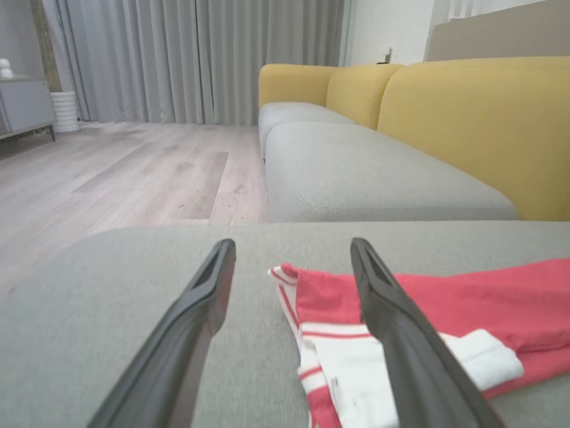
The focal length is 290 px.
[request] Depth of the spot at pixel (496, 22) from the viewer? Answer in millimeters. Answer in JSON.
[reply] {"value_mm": 1169}
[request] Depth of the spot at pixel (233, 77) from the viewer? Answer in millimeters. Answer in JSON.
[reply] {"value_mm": 3378}
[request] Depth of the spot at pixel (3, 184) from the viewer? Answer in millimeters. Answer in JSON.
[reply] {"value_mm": 1529}
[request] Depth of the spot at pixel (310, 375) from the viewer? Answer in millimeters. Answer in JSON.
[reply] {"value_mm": 190}
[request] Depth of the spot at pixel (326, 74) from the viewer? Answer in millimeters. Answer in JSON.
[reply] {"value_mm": 2609}
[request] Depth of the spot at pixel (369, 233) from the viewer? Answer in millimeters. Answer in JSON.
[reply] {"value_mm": 414}
